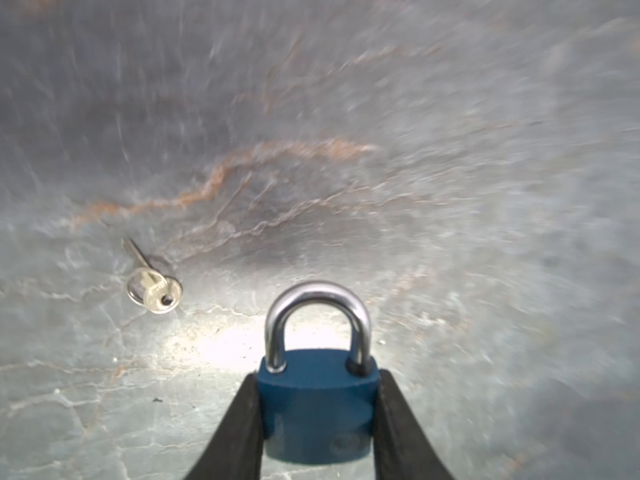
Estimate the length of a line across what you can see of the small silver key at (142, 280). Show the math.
Actual span ≈ 2.1 cm
Edges: (129, 296), (154, 268)
Span in pixels = sqrt((154 - 129)^2 + (296 - 268)^2) = 38 px
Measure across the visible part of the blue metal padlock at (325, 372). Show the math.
Actual span ≈ 3.7 cm
Edges: (258, 372), (379, 372)
Span in pixels = 379 - 258 = 121 px
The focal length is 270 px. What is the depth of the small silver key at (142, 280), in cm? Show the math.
Depth = focal length * actual span / span in pixels = 270 * 2.1 / 38 = 14.9 cm
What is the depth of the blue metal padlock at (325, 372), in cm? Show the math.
Depth = focal length * actual span / span in pixels = 270 * 3.7 / 121 = 8.3 cm
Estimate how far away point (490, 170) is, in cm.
18.6
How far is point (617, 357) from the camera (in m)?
0.23
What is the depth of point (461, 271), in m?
0.19
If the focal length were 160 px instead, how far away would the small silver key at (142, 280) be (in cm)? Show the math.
Depth = focal length * actual span / span in pixels = 160 * 2.1 / 38 = 8.8 cm
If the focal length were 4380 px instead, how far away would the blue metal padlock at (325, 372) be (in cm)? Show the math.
Depth = focal length * actual span / span in pixels = 4380 * 3.7 / 121 = 133.9 cm
